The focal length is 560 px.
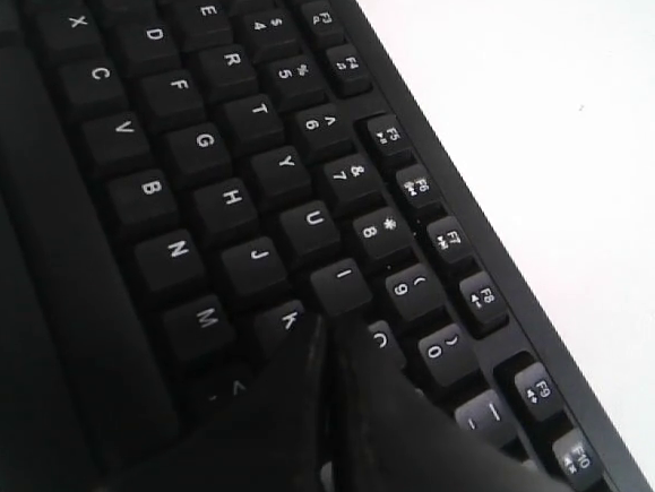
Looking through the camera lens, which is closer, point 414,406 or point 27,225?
point 414,406

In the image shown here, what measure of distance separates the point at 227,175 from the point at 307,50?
56 mm

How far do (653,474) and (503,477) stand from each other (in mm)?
163

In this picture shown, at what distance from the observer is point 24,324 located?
0.431 feet

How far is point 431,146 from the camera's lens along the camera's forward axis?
7.16 inches

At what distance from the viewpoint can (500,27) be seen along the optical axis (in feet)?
0.811

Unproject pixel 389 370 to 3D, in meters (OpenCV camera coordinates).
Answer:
(0.010, 0.020, 0.091)

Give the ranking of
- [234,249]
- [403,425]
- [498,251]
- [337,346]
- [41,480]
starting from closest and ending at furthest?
[403,425] < [337,346] < [41,480] < [234,249] < [498,251]

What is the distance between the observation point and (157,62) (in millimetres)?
163

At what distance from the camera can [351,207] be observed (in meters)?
0.164

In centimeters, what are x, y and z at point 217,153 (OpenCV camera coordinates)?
(-3.1, -2.6, 15.7)

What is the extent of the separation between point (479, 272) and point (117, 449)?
0.107 meters

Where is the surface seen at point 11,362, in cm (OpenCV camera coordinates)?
(-7.2, 2.6, 12.9)

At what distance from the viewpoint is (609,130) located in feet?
0.798

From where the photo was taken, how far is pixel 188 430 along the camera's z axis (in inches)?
5.09

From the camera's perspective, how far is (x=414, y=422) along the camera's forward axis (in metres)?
0.074

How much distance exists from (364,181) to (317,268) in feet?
0.106

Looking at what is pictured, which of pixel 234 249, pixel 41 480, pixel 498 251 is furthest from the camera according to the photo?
pixel 498 251

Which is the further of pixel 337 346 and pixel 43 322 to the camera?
pixel 43 322

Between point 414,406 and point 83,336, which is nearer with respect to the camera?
point 414,406

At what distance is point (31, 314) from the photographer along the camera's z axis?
0.434 feet

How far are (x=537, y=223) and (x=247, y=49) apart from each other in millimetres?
124

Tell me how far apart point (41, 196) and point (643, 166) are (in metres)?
0.231
